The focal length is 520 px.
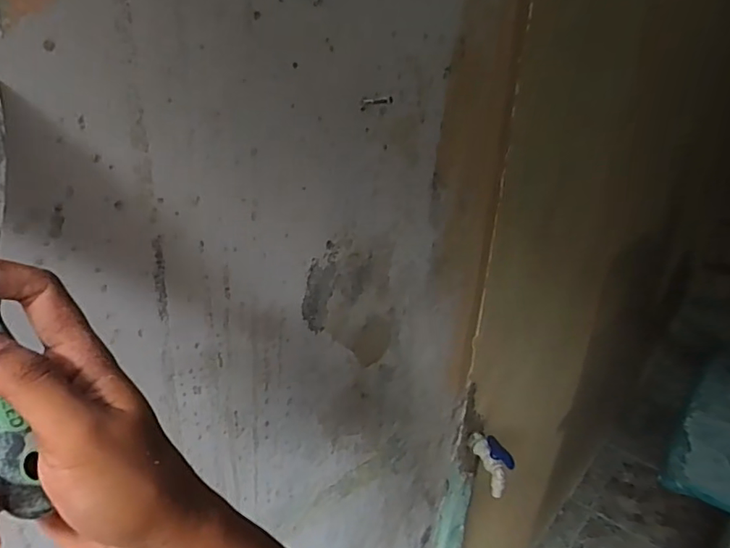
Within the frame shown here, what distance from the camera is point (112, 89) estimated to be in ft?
1.023

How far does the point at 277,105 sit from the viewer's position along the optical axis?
40.3 cm

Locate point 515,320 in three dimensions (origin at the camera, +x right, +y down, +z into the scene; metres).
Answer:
(0.263, 0.080, 0.915)

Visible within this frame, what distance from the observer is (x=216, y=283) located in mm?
411

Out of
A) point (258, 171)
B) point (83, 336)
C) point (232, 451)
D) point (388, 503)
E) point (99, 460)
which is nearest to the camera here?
point (99, 460)

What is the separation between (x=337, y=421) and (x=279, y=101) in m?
0.353

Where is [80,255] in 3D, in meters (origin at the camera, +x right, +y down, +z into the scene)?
(-0.178, -0.012, 0.327)

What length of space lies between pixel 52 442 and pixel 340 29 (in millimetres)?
359

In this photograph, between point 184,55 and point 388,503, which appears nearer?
point 184,55

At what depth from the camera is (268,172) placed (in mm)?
416

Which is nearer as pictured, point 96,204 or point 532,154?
point 96,204

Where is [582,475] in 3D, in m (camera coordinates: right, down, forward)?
(0.747, 0.692, 1.797)

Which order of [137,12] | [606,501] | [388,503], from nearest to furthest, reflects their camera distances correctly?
[137,12]
[388,503]
[606,501]

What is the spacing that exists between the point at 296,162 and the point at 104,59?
0.537ft

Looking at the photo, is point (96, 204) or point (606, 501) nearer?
point (96, 204)

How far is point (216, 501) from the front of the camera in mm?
257

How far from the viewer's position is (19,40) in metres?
0.271

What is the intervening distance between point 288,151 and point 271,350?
0.586ft

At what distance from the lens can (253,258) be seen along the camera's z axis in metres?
0.430

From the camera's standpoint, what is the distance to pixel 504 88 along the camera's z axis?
2.051ft

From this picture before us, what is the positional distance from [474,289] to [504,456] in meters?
0.279

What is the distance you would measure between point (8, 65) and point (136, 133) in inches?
2.91

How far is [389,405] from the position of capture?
0.671 metres
